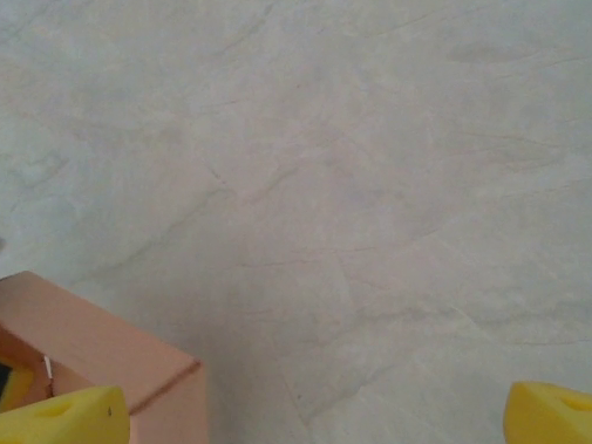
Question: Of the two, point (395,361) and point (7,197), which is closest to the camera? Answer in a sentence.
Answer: Point (395,361) sits closer.

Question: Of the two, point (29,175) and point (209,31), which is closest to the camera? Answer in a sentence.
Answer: Point (209,31) sits closer.

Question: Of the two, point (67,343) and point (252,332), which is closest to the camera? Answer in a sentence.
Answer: Point (67,343) sits closer.

